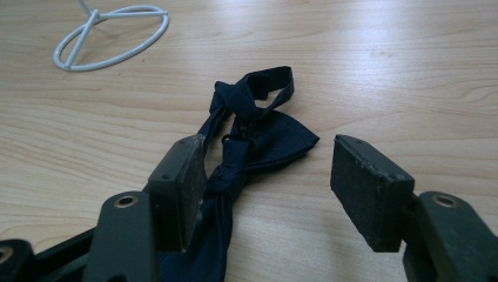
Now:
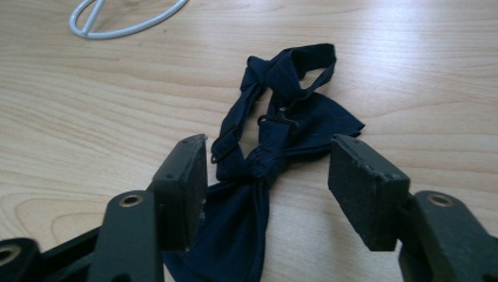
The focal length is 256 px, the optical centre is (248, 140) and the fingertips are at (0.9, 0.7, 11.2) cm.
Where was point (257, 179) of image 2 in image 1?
[219, 193]
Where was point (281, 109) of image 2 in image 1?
[241, 128]
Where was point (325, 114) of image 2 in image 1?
[284, 130]
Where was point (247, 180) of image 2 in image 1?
[210, 194]
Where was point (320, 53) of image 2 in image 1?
[278, 75]
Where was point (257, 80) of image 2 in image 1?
[223, 103]
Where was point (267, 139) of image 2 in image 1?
[229, 156]
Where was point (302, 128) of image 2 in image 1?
[262, 144]
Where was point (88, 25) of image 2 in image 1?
[71, 58]
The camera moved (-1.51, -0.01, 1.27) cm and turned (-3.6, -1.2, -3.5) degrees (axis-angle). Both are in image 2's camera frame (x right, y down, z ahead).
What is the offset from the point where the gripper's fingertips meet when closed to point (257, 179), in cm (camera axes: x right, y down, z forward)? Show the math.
Match in image 1: (219, 193)
Lens distortion: small
Corrected for the turn = (219, 193) rotated by (3.6, 1.2, 3.5) degrees = (222, 175)
Shift in x = 222 - 257 = -35 px
Pixels from centre = 222 - 248 = -26 px
Depth = (focal length * move right - pixels from centre * move ahead) / shift = (256 * (-1.51) - (-26) * 1.27) / (-35) = (-386.56 - (-33.02)) / (-35) = -353.54 / (-35) = 10.1 cm
Right of the camera = (x - centre x) * depth / focal length = (257 - 248) * 10.1 / 256 = 0.4 cm
Down from the camera = (y - centre y) * depth / focal length = (179 - 140) * 10.1 / 256 = 1.5 cm
Offset = (right, down, depth) - fingertips = (0.4, 1.5, 10.1) - (0.9, 0.7, 11.2) = (-0.5, 0.8, -1.1) cm
Between the fingers? yes
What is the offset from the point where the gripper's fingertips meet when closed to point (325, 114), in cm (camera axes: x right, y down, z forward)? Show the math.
Match in image 1: (284, 130)
Lens distortion: small
Corrected for the turn = (284, 130) rotated by (3.6, 1.2, 3.5) degrees = (291, 116)
Shift in x = 291 - 325 = -34 px
Pixels from centre = 291 - 248 = 43 px
Depth = (focal length * move right - pixels from centre * move ahead) / shift = (256 * (-1.51) - 43 * 1.27) / (-34) = (-386.56 - 54.61) / (-34) = -441.17 / (-34) = 13.0 cm
Right of the camera = (x - centre x) * depth / focal length = (325 - 248) * 13.0 / 256 = 3.9 cm
Down from the camera = (y - centre y) * depth / focal length = (114 - 140) * 13.0 / 256 = -1.3 cm
Offset = (right, down, depth) - fingertips = (3.9, -1.3, 13.0) - (0.9, 0.7, 11.2) = (3.0, -2.0, 1.8) cm
Between the fingers? no
